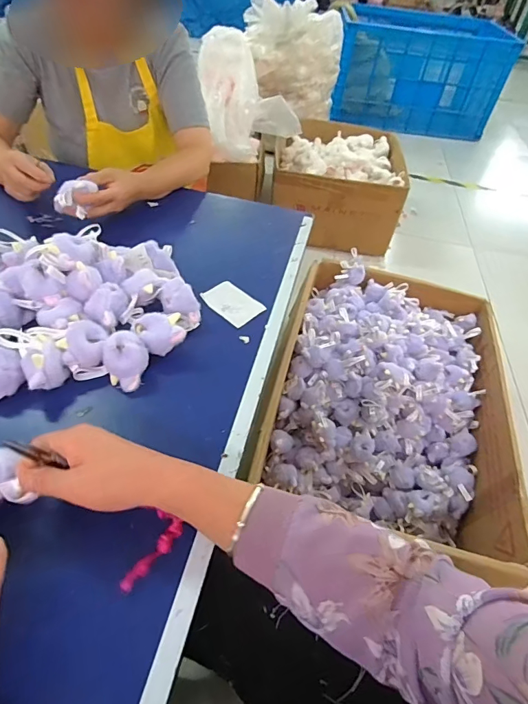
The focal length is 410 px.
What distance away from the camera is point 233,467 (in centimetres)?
43.7

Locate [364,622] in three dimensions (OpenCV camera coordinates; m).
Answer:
(0.078, 0.209, 0.321)

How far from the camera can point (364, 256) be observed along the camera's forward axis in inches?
65.16

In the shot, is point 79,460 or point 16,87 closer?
point 79,460

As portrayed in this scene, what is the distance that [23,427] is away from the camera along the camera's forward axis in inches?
17.50

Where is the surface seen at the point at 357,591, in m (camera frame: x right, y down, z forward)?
(0.073, 0.188, 0.325)

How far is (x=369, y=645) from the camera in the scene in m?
0.32

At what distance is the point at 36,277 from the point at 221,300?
24.1 centimetres

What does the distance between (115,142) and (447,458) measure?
99.4cm

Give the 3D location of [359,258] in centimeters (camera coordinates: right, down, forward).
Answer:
(36.5, -36.0, 159.2)

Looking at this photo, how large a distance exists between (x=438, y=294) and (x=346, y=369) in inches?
15.57

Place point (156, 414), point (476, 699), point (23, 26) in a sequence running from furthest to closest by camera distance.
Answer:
1. point (23, 26)
2. point (156, 414)
3. point (476, 699)

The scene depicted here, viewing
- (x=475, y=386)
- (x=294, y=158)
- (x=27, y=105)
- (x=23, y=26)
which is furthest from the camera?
(x=294, y=158)

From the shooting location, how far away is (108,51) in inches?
31.31

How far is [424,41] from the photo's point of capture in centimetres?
227.7

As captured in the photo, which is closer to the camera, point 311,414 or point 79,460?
point 79,460

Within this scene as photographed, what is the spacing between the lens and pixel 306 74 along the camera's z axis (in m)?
1.87

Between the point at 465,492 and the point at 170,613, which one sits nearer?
the point at 170,613

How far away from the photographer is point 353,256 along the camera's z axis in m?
1.59

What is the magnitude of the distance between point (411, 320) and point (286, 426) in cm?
40.8

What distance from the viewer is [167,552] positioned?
37.4cm

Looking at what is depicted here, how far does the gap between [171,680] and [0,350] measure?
36.6cm

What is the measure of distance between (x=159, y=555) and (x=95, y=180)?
57.3cm
